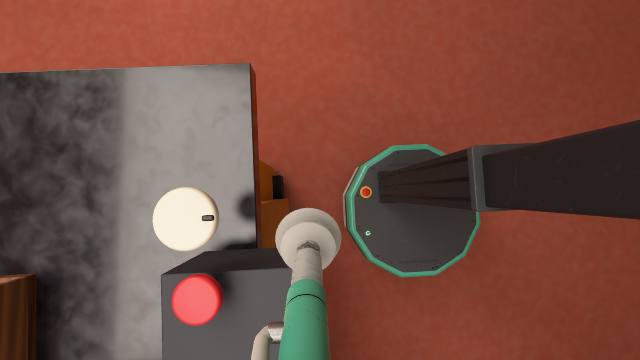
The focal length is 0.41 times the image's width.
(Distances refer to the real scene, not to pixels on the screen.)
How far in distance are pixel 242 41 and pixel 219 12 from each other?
0.192m

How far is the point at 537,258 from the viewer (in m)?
1.368

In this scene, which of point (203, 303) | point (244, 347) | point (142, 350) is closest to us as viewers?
point (203, 303)

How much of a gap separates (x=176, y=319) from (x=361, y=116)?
124.3cm

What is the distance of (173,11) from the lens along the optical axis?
4.563 ft

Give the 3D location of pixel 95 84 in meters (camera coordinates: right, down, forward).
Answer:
(-0.348, -0.148, 0.424)

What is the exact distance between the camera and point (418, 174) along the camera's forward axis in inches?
27.95

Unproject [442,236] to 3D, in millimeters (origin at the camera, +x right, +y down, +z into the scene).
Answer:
(499, 230, 1114)

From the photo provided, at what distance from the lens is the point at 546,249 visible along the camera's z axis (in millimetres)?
1371

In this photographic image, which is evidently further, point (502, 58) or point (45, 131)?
point (502, 58)

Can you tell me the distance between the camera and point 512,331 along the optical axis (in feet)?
4.424

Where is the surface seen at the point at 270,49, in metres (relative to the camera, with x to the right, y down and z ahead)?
(-0.252, -0.664, 1.392)

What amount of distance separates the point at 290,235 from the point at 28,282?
0.478m

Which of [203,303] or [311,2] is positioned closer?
[203,303]

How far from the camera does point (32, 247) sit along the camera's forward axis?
410 mm

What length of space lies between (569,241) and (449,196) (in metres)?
1.320

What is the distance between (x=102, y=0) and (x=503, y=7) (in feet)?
6.764

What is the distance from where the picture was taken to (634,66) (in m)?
1.427

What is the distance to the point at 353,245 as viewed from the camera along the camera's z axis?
1.353 m

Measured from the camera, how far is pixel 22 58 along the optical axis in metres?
1.364

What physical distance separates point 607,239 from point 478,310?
753 mm

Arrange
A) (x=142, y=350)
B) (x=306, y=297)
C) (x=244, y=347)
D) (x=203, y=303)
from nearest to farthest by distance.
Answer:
(x=306, y=297) → (x=203, y=303) → (x=244, y=347) → (x=142, y=350)

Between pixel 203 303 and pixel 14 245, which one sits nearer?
pixel 203 303
